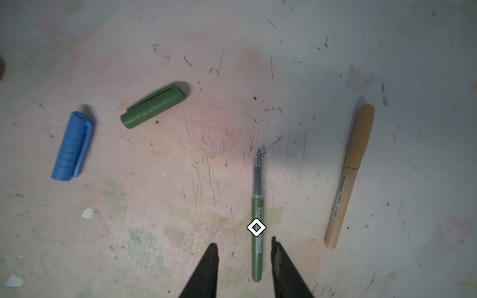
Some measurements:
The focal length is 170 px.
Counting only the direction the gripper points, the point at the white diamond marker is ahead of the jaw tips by 54 millimeters.
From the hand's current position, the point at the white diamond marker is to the right.
